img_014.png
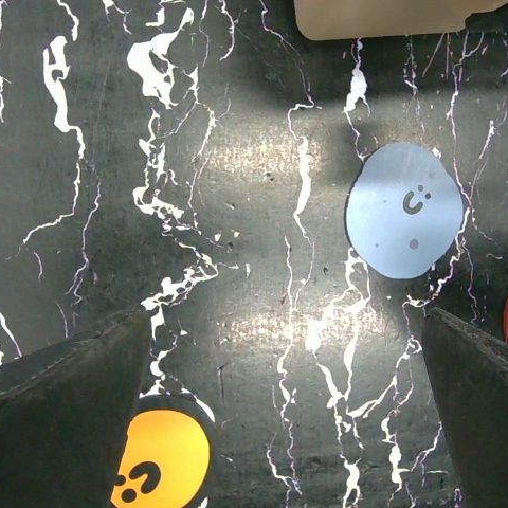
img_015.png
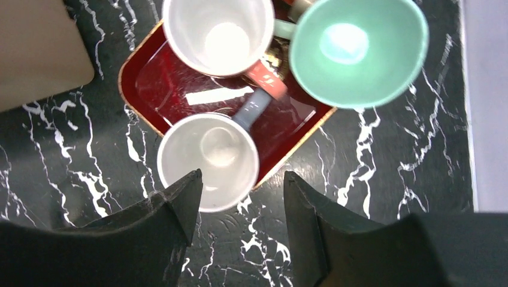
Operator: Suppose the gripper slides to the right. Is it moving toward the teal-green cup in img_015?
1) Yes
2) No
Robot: 1)
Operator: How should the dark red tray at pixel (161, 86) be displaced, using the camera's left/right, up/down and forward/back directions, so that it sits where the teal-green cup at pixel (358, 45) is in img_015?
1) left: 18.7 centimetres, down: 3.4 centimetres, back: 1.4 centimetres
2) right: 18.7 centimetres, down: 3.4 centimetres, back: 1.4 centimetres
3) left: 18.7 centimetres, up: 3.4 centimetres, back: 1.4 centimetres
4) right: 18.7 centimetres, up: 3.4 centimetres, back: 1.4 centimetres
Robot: 4)
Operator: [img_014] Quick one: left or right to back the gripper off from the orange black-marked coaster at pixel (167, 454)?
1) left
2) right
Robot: 2)
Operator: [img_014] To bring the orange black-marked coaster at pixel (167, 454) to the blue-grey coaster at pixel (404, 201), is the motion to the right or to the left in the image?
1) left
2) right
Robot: 2)
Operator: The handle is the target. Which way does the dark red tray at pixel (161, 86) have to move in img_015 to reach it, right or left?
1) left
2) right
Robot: 2)
